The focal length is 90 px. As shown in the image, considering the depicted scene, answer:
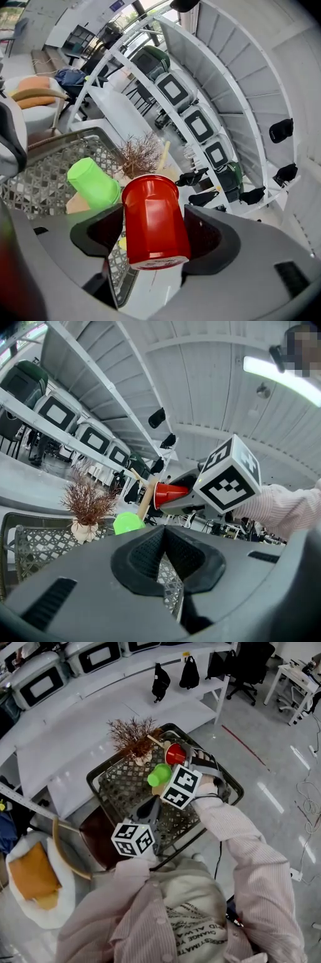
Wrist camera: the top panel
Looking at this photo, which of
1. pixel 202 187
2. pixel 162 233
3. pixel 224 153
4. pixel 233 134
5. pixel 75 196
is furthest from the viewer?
pixel 202 187

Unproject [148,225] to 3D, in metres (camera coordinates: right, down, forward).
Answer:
(-0.009, 0.052, 0.067)

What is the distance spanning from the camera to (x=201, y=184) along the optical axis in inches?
136.69

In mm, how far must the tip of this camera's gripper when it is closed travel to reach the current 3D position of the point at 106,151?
462

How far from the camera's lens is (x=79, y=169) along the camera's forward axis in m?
0.109

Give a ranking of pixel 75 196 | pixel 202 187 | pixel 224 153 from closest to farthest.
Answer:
pixel 75 196, pixel 224 153, pixel 202 187

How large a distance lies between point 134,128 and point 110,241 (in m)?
0.882

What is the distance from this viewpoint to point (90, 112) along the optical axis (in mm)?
1185

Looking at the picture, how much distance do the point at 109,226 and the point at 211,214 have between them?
0.258ft

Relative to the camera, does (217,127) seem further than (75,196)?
Yes

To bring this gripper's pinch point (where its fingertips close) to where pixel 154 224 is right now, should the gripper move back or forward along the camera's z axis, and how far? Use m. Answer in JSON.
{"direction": "back", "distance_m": 0.039}

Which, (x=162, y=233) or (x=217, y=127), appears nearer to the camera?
(x=162, y=233)

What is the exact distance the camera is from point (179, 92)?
61.5 cm

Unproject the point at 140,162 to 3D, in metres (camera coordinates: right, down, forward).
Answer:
(-0.068, 0.008, 0.323)

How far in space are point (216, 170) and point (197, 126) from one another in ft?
1.473

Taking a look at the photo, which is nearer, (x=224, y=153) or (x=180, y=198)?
(x=224, y=153)

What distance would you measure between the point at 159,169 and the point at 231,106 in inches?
34.65

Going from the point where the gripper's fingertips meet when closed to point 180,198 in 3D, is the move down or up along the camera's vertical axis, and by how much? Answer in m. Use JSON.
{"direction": "down", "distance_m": 0.349}

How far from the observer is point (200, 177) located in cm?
64.9

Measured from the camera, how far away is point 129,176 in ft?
1.266

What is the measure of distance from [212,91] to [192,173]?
81.2 cm

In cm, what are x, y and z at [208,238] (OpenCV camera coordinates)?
(3.4, 5.4, 5.2)

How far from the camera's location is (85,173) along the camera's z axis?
107 mm

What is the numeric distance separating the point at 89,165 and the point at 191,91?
77.3cm

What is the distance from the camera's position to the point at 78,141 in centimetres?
34.5

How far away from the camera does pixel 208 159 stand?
79.7 centimetres

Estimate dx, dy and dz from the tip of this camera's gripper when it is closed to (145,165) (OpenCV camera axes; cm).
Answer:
(-3.6, -3.5, 22.3)
